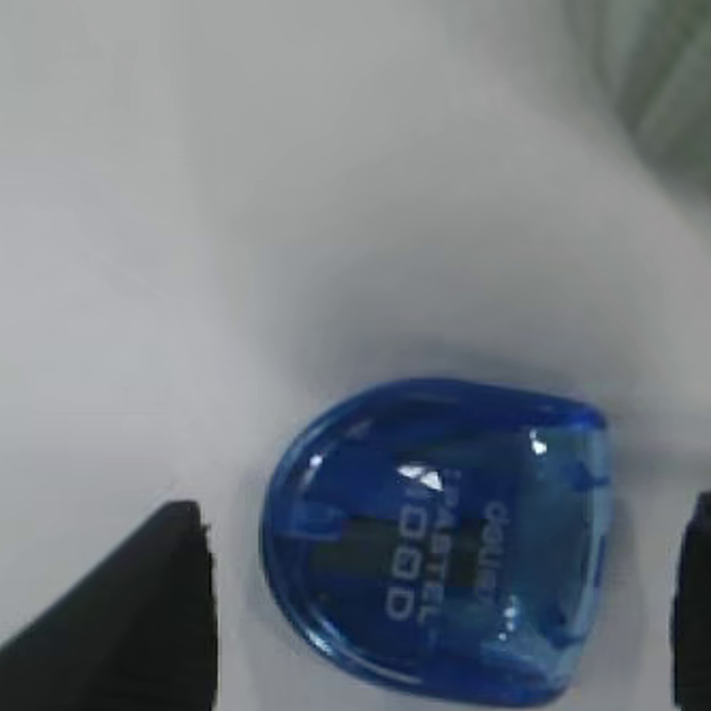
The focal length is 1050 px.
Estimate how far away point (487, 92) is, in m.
0.140
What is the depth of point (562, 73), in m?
0.140
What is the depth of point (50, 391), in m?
0.140
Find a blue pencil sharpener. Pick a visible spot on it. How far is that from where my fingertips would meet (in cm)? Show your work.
Where the fingertips would meet: at (438, 527), depth ≈ 12.1 cm
Blue pencil sharpener: at (445, 543), depth ≈ 12.0 cm
Ahead = object depth - fingertip depth = 12.0 - 12.1 = -0.1 cm
Right of the fingertips ≈ 0.1 cm
Down from the fingertips ≈ 0.2 cm
Straight-line distance = √(ahead² + right² + down²) = √((-0.1)² + 0.1² + 0.2²) = 0.2 cm
